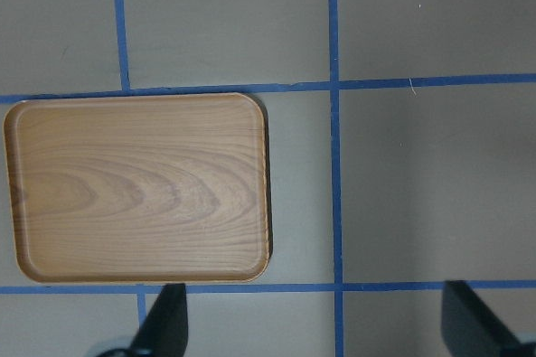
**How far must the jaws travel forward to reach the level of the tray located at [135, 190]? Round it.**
approx. 34 centimeters

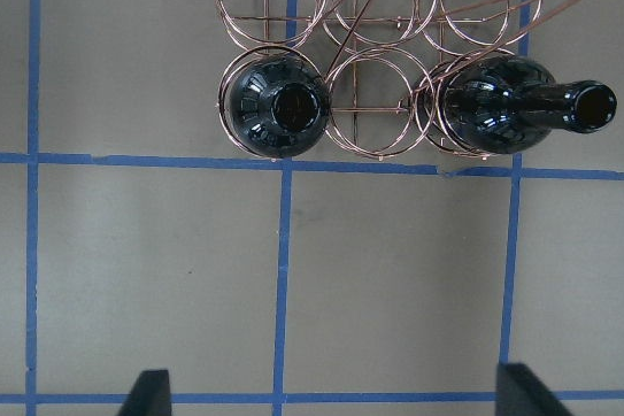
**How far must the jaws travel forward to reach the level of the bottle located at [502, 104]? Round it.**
approx. 21 centimeters

